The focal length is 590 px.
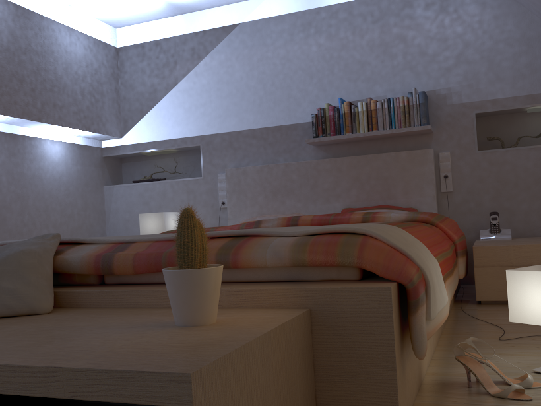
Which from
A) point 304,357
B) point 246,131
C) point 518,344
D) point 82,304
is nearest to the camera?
point 304,357

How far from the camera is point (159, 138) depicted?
515 cm

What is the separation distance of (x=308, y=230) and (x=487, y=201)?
9.35 feet

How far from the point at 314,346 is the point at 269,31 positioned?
3.74m

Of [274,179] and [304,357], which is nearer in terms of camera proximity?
[304,357]

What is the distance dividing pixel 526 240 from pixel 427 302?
235cm

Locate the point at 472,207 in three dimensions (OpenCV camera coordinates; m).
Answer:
(1.44, 0.03, 4.24)

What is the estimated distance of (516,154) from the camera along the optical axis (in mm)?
4141

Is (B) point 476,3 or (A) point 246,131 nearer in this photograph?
(B) point 476,3

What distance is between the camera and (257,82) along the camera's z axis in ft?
15.8

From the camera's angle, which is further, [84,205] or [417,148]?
[84,205]

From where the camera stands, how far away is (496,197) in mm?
4184

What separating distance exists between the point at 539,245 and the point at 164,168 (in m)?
3.37

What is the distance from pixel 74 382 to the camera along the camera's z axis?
98cm

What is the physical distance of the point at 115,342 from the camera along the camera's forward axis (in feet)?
3.86

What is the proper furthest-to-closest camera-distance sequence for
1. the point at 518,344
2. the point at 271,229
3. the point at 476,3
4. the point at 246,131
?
the point at 246,131 > the point at 476,3 > the point at 518,344 > the point at 271,229

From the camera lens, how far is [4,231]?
4204 mm

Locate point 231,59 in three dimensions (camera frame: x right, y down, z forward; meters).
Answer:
(-0.32, -1.20, 4.91)

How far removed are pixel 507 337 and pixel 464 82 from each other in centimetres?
235

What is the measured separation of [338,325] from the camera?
1477 millimetres

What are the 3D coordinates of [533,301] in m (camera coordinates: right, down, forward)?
(0.82, 0.31, 1.85)

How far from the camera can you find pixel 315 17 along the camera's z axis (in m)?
4.66

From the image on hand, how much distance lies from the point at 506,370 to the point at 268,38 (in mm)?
3511
